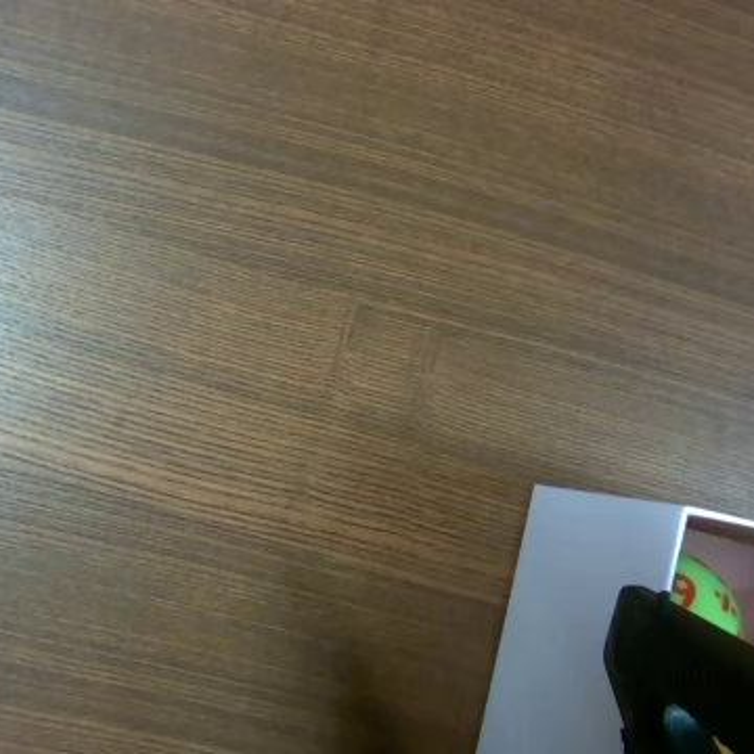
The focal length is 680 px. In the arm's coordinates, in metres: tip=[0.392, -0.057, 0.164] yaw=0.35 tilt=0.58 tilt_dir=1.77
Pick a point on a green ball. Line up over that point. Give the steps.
Green ball: at (700, 593)
Going straight down, the gripper lands at: (240, 516)
Error right in the picture ≈ 0.149 m
Error up in the picture ≈ -0.020 m
Picture right, in the arm's axes = (cos(yaw), sin(yaw)) = (cos(0.35), sin(0.35)) = (0.939, 0.343)
Picture up, in the arm's axes = (-sin(yaw), cos(yaw)) = (-0.343, 0.939)
Move = error right × picture right + error up × picture up = 0.149 × (0.939, 0.343) + (-0.020) × (-0.343, 0.939) = (0.147, 0.032) m
New position = tip + move = (0.392, -0.057) + (0.147, 0.032) = (0.539, -0.025) m
Distance to move = √(0.147² + 0.032²) = 0.150 m
Lined up before the move (within 0.02 m)? 0.150 ≥ 0.02, so no
